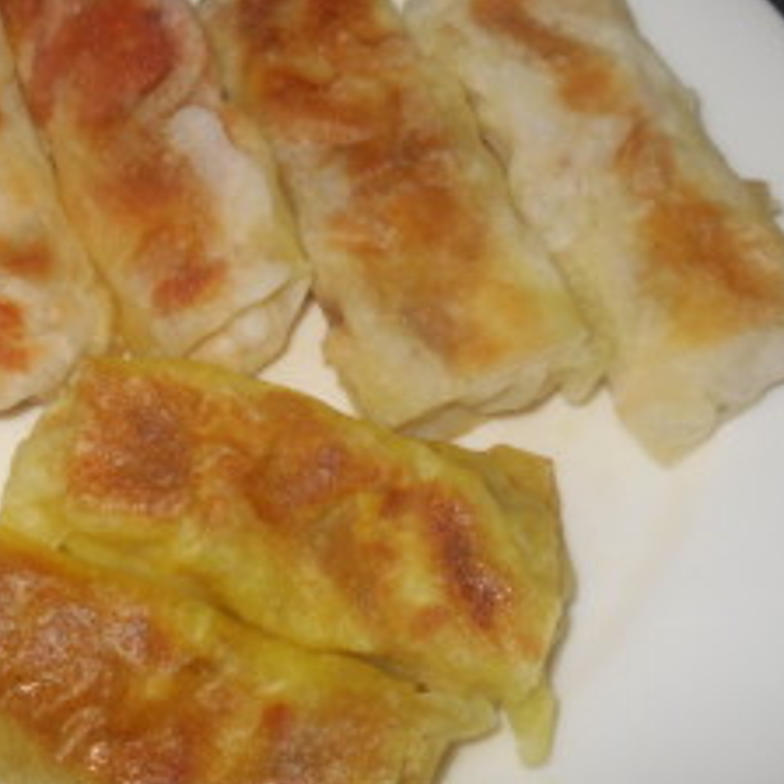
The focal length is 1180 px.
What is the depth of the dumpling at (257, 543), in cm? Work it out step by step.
Opposite edges: (13, 457), (555, 708)
True span ≈ 11.7 cm
Span in pixels = √((555 − 13)² + (708 − 457)²) = 597 px
Depth = focal length × true span ÷ span in pixels = 1180 × 11.7 ÷ 597 = 23.1 cm
